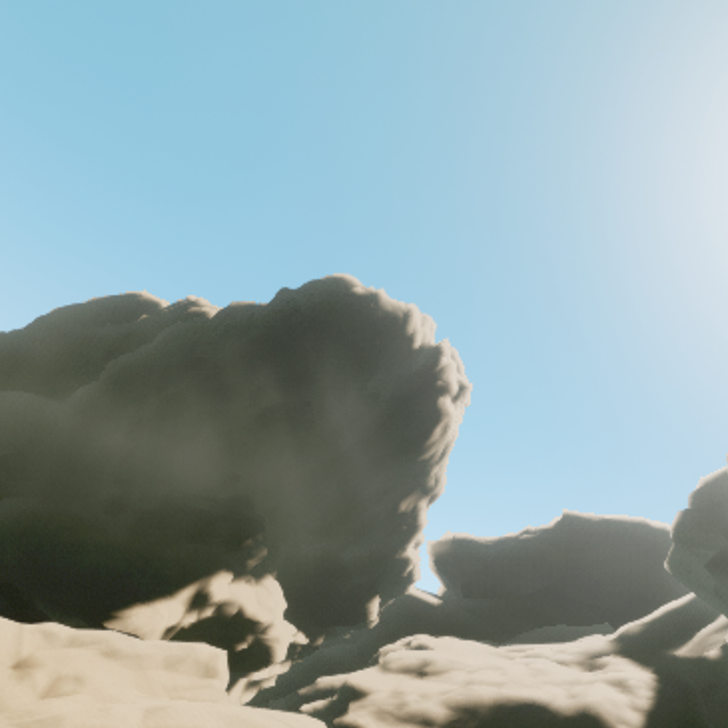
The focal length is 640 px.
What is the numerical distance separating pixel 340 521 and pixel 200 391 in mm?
12559

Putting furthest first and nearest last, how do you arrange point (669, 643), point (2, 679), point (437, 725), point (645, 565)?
1. point (645, 565)
2. point (669, 643)
3. point (437, 725)
4. point (2, 679)

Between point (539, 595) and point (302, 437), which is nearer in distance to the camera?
point (302, 437)

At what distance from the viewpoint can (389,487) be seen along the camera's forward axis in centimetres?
4014

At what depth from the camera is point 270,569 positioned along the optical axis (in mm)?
31450

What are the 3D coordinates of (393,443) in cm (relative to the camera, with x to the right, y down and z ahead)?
(171, 496, 3739)

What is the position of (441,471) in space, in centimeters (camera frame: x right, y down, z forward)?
(545, 792, 4471)

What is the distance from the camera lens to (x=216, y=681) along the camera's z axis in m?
7.94

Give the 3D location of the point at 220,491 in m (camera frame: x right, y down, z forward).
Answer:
(-7.00, 6.36, 30.14)

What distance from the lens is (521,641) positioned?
44.5 metres

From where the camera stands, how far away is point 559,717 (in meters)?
25.4

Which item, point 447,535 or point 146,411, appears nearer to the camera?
point 146,411

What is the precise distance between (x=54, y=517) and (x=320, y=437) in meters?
14.3

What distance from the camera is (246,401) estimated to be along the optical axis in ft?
108

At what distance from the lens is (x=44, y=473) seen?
29276mm

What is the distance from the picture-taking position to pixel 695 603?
111 feet

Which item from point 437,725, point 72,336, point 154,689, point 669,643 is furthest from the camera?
point 72,336

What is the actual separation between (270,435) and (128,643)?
2458cm

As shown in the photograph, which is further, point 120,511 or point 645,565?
point 645,565

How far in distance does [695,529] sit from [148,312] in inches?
1946

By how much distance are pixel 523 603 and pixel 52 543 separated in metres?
43.3

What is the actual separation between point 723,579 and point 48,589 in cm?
2235

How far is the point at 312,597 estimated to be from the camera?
39513 millimetres
